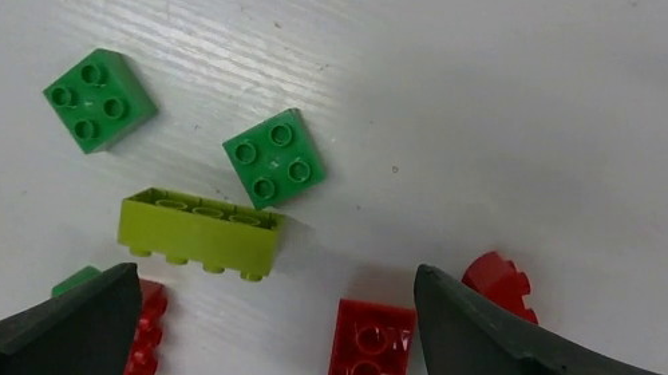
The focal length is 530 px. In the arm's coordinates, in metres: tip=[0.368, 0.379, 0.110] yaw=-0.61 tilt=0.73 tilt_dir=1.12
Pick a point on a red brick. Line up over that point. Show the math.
Red brick: at (368, 371)
Spot straight below the gripper: (309, 224)
Error right in the image ≈ 0.027 m
Error up in the image ≈ -0.060 m
Image right, in the arm's axes = (cos(yaw), sin(yaw)) = (cos(-0.61), sin(-0.61)) = (0.820, -0.573)
Image up, in the arm's axes = (-sin(yaw), cos(yaw)) = (0.573, 0.820)
Move = error right × image right + error up × image up = 0.027 × (0.820, -0.573) + (-0.060) × (0.573, 0.820) = (-0.012, -0.065) m
New position = tip + move = (0.368, 0.379) + (-0.012, -0.065) = (0.356, 0.314) m
Distance to move = √((-0.012)² + (-0.065)²) = 0.066 m
Lined up already (within 0.02 m)? 0.066 ≥ 0.02, so no
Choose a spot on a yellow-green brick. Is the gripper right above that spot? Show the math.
Yellow-green brick: at (202, 232)
Spot straight below the gripper: (309, 224)
Error right in the image ≈ -0.039 m
Error up in the image ≈ 0.002 m
Image right, in the arm's axes = (cos(yaw), sin(yaw)) = (cos(-0.61), sin(-0.61)) = (0.820, -0.573)
Image up, in the arm's axes = (-sin(yaw), cos(yaw)) = (0.573, 0.820)
Move = error right × image right + error up × image up = -0.039 × (0.820, -0.573) + 0.002 × (0.573, 0.820) = (-0.031, 0.024) m
New position = tip + move = (0.368, 0.379) + (-0.031, 0.024) = (0.337, 0.403) m
Distance to move = √((-0.031)² + 0.024²) = 0.039 m
Lined up (within 0.02 m)? 0.039 ≥ 0.02, so no
